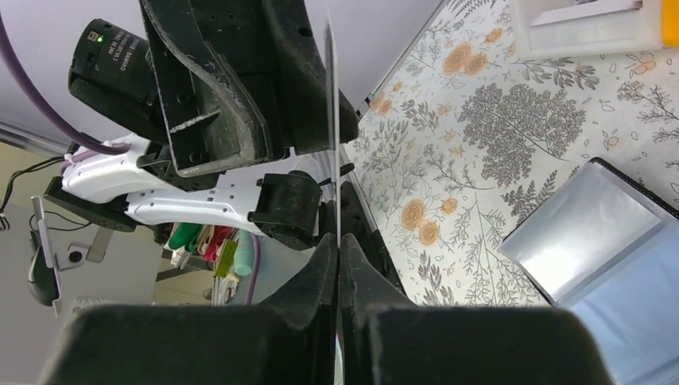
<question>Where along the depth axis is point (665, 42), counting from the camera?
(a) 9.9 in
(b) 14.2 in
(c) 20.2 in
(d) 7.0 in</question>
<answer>a</answer>
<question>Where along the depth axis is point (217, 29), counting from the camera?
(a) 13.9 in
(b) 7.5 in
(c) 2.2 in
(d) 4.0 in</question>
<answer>b</answer>
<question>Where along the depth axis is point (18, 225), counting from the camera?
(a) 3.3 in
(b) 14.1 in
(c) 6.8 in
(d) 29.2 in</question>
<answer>d</answer>
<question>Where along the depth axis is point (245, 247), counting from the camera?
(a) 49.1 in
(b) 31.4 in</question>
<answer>b</answer>
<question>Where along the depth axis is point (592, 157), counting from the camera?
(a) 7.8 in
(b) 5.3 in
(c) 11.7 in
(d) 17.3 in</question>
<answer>c</answer>
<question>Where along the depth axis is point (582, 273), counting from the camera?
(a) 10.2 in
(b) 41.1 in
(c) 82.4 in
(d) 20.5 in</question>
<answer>a</answer>
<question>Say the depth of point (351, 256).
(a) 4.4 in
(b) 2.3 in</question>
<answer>a</answer>
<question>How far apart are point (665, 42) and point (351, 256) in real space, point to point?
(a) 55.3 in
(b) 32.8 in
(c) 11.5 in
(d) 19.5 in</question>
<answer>c</answer>
